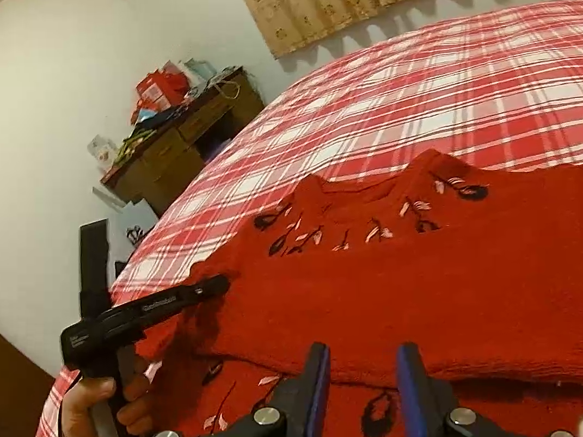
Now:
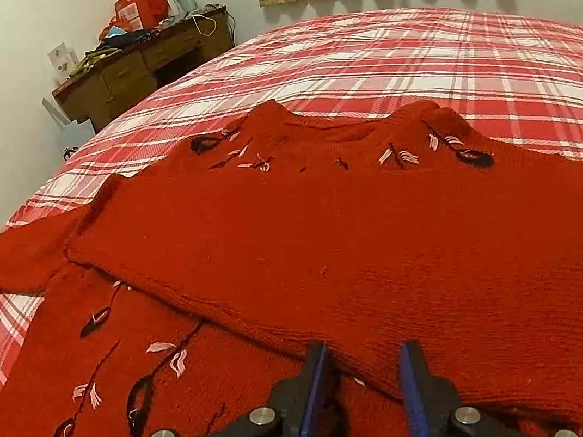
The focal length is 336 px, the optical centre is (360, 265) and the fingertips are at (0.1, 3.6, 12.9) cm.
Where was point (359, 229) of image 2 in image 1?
[391, 274]
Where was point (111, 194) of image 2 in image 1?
[196, 275]
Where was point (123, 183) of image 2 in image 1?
[204, 264]
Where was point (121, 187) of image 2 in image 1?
[203, 268]
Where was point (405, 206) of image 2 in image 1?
[421, 249]
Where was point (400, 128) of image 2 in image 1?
[413, 180]
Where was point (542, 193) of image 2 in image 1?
[525, 212]
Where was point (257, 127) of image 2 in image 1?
[304, 200]
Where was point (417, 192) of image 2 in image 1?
[431, 237]
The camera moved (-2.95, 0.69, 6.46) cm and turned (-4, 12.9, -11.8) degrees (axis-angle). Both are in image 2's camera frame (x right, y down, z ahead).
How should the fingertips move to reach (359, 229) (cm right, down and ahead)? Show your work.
Same point in image 1: (391, 274)
Lens distortion: small
With the camera's turn undone = (391, 274) rotated by (4, -12.9, 11.8) degrees = (315, 249)
Parallax in x = 315 - 359 = -44 px
Pixels from centre = 315 - 360 = -45 px
Depth = (focal length · move right - pixels from centre · move ahead) / parallax = (336 · (-2.95) - (-45) · 6.46) / (-44) = (-991.2 - (-290.7)) / (-44) = -700.5 / (-44) = 15.9 cm
Right of the camera = (x - centre x) · depth / focal length = (359 - 360) · 15.9 / 336 = 0.0 cm
Down from the camera = (y - centre y) · depth / focal length = (229 - 265) · 15.9 / 336 = -1.7 cm
From the fingertips = (right, down, depth) - fingertips = (0.0, -1.7, 15.9) - (0.1, 3.6, 12.9) = (-0.1, -5.3, 3.0) cm
Between the fingers? no
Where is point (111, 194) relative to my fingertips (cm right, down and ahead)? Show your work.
Same point in image 1: (196, 275)
Lens distortion: too large to triangulate
Depth by eye ≈ 23.3 cm
Right of the camera ≈ -22.1 cm
Down from the camera ≈ -6.3 cm
From the fingertips = (right, down, depth) - fingertips = (-22.1, -6.3, 23.3) - (0.1, 3.6, 12.9) = (-22.2, -9.9, 10.4) cm
Between the fingers? no
